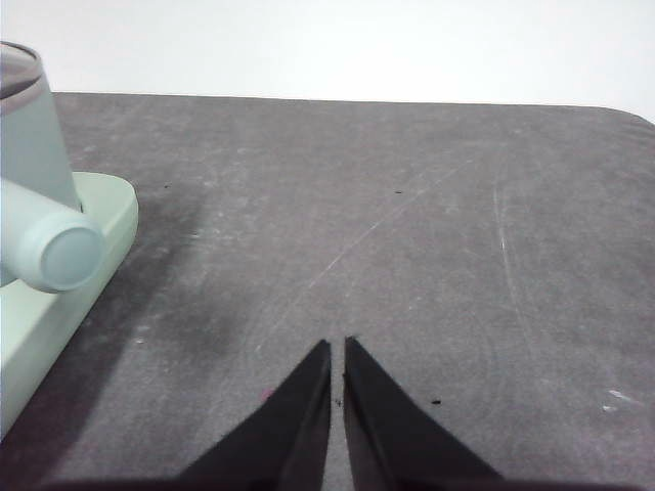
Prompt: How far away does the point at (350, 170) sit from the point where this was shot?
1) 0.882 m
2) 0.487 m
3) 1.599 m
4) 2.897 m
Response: 2

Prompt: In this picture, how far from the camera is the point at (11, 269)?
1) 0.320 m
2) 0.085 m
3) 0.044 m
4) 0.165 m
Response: 4

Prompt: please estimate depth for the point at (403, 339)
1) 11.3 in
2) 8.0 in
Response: 1

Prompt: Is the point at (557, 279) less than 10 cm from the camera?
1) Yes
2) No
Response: 2

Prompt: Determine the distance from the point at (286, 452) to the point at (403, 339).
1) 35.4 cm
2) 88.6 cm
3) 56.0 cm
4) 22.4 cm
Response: 4

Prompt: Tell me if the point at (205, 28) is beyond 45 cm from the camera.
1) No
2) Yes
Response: 2

